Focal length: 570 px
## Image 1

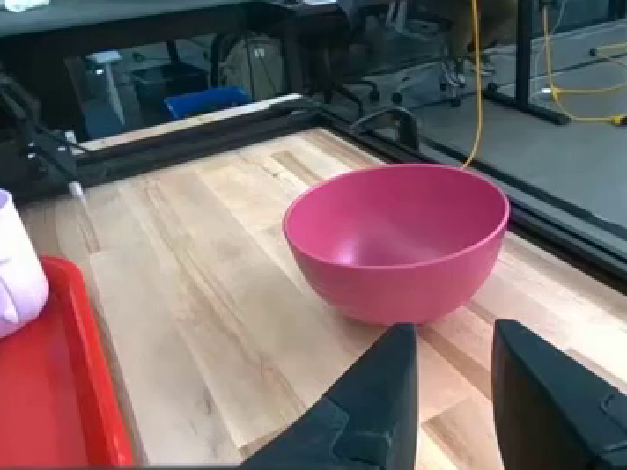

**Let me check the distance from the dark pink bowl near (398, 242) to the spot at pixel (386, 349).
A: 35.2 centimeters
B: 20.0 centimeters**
A

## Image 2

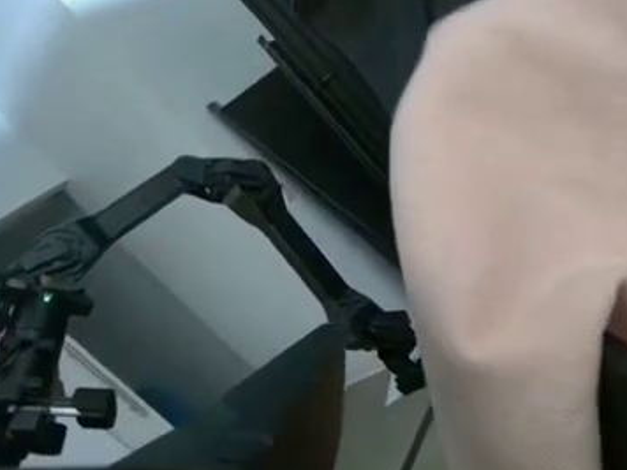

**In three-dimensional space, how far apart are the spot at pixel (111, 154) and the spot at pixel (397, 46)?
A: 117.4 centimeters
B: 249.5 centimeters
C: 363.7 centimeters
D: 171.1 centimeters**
C

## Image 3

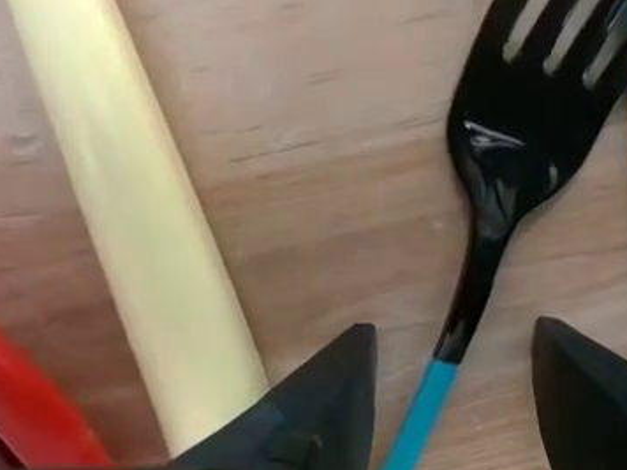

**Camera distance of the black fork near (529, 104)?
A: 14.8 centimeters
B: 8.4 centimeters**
B

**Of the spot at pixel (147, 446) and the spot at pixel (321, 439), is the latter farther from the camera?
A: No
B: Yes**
A

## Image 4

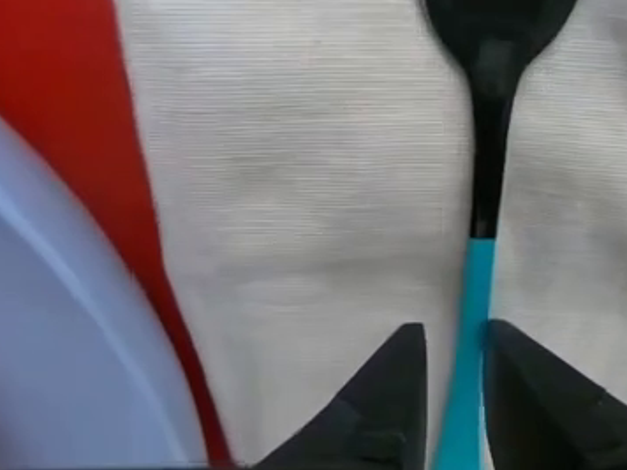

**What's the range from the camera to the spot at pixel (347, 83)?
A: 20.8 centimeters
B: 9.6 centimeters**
B

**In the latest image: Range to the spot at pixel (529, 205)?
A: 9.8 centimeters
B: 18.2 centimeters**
A

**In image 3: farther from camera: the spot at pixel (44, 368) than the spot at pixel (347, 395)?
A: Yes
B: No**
A

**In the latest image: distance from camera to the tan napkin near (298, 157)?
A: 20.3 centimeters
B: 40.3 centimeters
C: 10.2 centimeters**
C

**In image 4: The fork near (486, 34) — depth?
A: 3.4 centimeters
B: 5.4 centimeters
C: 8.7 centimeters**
C

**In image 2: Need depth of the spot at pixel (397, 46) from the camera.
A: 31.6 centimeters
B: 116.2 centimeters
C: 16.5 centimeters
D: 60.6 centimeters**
C

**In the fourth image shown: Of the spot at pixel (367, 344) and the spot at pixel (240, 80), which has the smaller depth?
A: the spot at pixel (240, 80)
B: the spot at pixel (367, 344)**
A

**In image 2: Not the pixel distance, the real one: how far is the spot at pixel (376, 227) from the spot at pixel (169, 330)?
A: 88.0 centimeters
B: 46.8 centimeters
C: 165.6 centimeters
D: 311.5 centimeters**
C

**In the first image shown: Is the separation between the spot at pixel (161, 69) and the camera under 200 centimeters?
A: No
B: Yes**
A

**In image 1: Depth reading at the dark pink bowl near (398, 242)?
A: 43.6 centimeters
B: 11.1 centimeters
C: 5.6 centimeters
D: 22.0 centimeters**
A

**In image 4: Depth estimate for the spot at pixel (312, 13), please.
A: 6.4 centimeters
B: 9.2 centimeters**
B

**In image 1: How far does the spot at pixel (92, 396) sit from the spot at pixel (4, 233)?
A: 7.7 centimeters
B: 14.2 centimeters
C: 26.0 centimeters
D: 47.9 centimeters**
B

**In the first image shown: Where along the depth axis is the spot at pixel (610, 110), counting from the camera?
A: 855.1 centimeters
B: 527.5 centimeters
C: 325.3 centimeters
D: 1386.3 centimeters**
C

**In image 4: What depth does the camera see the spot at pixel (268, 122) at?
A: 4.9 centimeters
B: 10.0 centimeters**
B

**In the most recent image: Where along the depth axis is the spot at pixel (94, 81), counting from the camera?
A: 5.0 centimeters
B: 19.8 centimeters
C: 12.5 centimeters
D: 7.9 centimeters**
C

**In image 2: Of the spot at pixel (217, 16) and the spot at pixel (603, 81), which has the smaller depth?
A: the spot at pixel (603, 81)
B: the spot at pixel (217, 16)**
A

